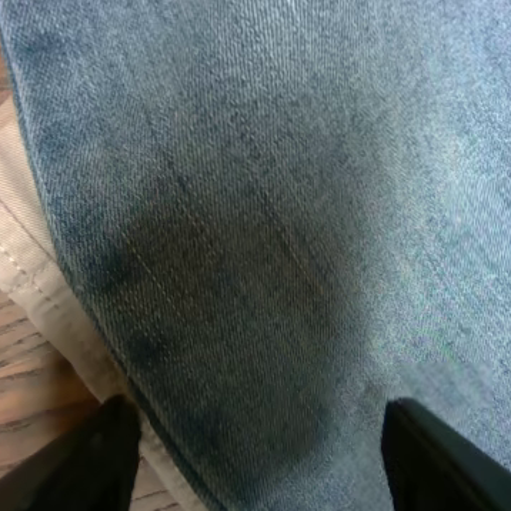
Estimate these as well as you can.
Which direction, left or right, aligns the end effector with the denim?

right

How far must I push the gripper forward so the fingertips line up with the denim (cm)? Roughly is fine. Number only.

3

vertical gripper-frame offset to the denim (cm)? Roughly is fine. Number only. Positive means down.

-4

